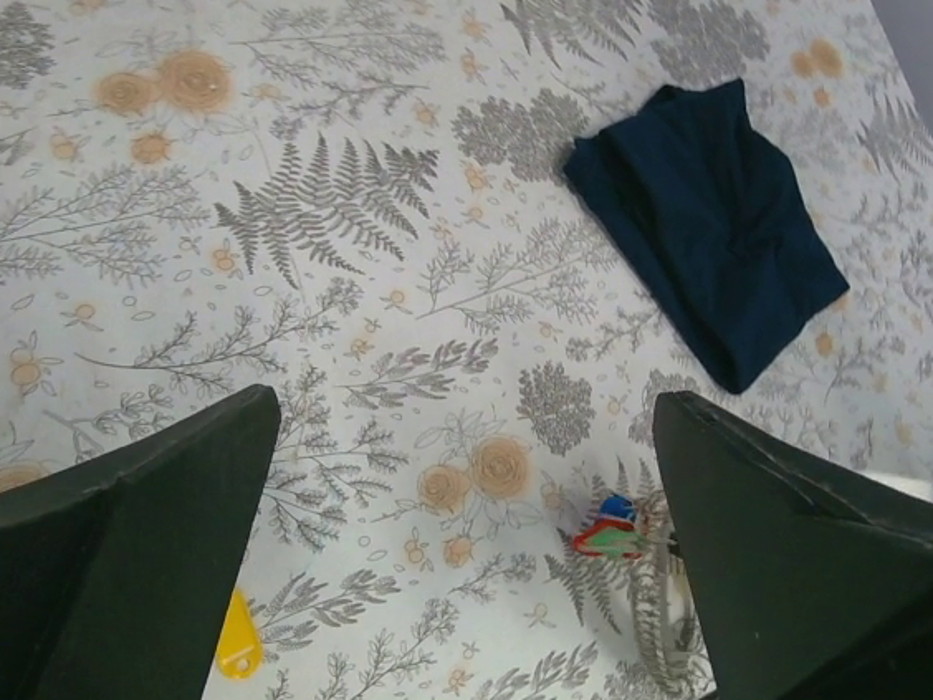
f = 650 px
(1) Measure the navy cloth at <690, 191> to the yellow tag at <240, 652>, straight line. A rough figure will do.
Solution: About 17 inches apart.
